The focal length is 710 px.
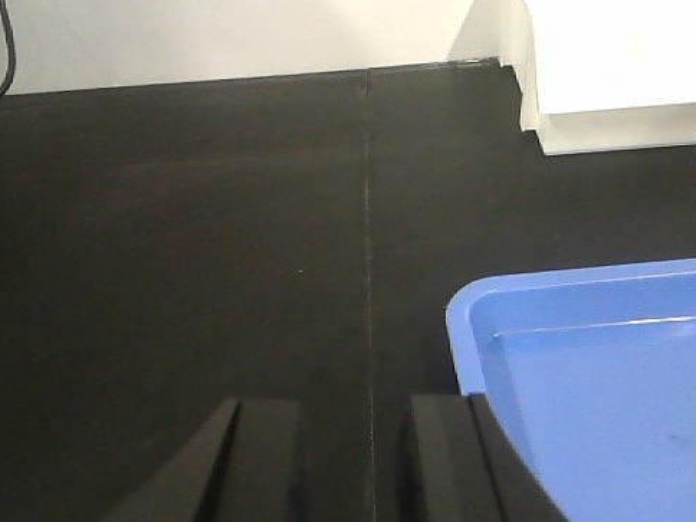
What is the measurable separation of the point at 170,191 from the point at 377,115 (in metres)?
0.210

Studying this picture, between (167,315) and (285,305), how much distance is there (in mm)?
81

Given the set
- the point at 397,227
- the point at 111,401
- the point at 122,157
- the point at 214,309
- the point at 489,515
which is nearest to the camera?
the point at 489,515

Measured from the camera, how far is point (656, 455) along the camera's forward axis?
0.364 m

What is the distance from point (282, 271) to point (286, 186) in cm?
11.6

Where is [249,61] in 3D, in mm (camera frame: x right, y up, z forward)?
(-106, 216, 770)

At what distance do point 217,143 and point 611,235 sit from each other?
366 mm

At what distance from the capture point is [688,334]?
1.393 feet

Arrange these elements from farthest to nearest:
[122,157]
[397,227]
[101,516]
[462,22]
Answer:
[462,22] → [122,157] → [397,227] → [101,516]

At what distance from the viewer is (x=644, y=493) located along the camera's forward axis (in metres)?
0.348

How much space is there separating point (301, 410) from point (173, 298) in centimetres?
14.5

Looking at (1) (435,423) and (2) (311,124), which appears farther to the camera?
(2) (311,124)

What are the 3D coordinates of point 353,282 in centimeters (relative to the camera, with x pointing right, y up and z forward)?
(0.3, -1.5, 49.4)

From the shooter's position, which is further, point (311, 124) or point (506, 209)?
point (311, 124)

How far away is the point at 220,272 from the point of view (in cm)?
51.9

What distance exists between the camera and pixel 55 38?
0.760 m

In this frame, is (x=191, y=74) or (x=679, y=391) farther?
(x=191, y=74)

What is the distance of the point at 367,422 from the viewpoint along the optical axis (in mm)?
399

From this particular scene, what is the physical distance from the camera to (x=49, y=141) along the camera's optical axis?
0.709 m

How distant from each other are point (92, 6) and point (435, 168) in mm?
404

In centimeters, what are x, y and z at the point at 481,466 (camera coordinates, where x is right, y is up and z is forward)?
(1.7, -2.6, 9.1)

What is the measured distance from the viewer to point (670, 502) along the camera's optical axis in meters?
0.344

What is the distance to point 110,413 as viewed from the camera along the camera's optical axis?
425 mm
